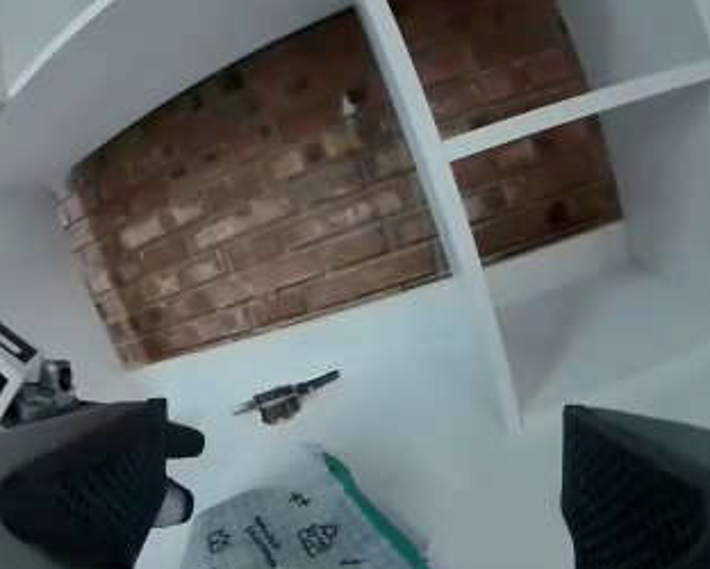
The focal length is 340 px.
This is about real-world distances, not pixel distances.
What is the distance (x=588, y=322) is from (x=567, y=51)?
1.430 ft

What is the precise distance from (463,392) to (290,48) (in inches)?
22.62

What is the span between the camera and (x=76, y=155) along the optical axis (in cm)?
50.3

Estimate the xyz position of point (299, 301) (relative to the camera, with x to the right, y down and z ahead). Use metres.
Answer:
(-0.102, 0.032, 0.626)

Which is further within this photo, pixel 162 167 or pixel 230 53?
pixel 162 167

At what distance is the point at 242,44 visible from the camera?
1.310ft

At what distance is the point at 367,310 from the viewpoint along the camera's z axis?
1.692 ft

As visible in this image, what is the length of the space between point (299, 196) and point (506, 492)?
50.1cm

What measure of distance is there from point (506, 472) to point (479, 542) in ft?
0.212

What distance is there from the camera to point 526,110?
472mm

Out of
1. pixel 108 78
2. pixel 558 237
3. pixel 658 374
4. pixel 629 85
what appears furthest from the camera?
pixel 558 237

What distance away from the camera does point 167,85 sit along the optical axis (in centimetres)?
42.7

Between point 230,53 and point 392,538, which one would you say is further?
point 230,53

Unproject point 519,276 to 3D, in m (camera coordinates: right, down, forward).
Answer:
(0.243, -0.008, 0.476)

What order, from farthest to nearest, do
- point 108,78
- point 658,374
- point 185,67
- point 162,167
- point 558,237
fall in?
point 162,167 > point 558,237 > point 185,67 > point 108,78 > point 658,374

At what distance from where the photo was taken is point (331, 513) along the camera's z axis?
24.8 centimetres

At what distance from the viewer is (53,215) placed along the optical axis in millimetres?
563

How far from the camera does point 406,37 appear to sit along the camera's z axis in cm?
46.0

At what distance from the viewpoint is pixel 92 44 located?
10.23 inches

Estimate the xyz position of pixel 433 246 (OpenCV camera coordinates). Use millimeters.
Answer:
(132, -62, 563)

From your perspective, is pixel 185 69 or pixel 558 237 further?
pixel 558 237

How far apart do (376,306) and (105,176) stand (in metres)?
0.614

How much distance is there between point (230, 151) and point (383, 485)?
0.549 m
